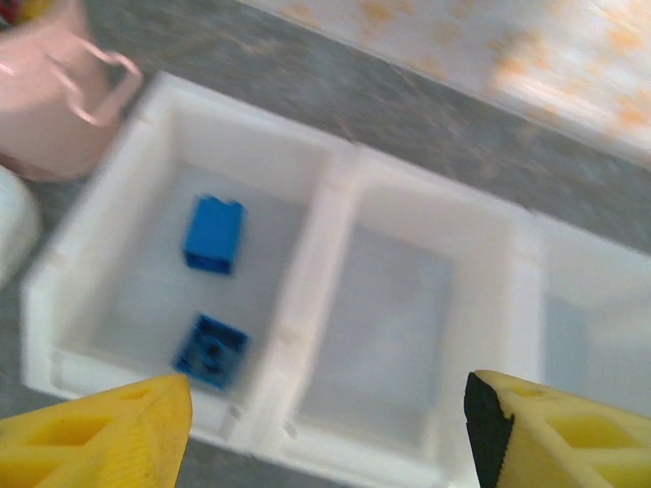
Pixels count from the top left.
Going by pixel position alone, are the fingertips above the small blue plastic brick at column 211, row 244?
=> no
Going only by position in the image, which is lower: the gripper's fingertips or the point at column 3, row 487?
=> the point at column 3, row 487
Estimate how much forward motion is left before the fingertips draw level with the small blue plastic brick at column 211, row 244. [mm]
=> 152
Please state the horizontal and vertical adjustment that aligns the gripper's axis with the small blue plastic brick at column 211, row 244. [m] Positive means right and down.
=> (-0.071, 0.035)
